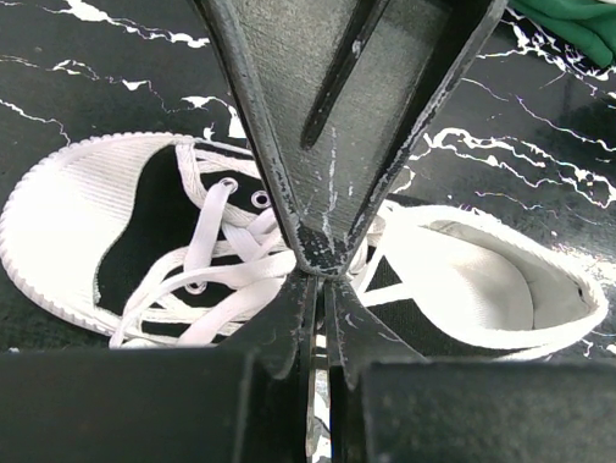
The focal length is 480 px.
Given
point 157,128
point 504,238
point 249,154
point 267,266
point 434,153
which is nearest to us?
point 267,266

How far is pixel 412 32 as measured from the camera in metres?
0.108

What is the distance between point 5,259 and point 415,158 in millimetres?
211

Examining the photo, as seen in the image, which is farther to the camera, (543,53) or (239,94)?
(543,53)

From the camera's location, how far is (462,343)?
0.175 metres

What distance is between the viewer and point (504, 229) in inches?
7.56

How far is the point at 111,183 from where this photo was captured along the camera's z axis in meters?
0.198

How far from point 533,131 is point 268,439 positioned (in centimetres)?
31.8

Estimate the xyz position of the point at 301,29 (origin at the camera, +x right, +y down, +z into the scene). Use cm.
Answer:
(-0.1, -4.5, 10.5)

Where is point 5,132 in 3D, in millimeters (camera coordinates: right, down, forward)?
(-145, -47, 231)

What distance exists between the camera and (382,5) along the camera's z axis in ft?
0.333

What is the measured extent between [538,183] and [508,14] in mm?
135

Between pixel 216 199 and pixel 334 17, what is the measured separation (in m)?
0.103

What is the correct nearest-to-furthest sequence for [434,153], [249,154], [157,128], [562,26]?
[249,154], [157,128], [434,153], [562,26]

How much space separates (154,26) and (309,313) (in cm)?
22.8

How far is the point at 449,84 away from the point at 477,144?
0.681 feet

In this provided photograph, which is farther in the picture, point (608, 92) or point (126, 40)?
point (608, 92)

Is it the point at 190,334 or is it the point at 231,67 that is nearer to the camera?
the point at 231,67

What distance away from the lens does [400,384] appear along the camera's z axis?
34 mm

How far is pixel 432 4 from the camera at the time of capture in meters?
0.106

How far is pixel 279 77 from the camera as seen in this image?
10.7cm

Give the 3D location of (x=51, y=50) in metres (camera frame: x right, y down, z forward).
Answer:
(-0.133, -0.094, 0.248)

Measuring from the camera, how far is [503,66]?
0.322 m
